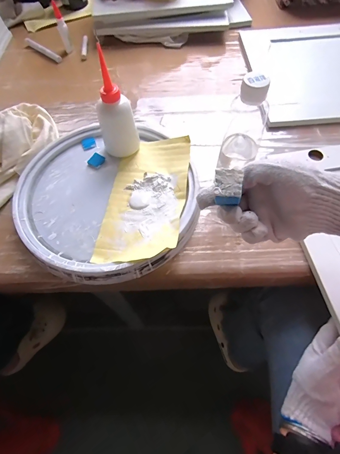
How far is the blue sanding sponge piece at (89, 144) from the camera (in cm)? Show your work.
Endpoints: (81, 145), (95, 141)
Actual size ≈ 2.7 cm
Size in the image = √((95 − 81)² + (145 − 141)²) = 15 px
Focal length ≈ 270 px
Depth = focal length × actual size ÷ size in the image = 270 × 2.7 ÷ 15 = 48.6 cm
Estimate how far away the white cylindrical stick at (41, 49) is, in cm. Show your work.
Endpoints: (24, 39), (61, 61)
Actual size ≈ 11.0 cm
Size in the image = √((61 − 24)² + (61 − 39)²) = 43 px
Depth = focal length × actual size ÷ size in the image = 270 × 11.0 ÷ 43 = 69.1 cm
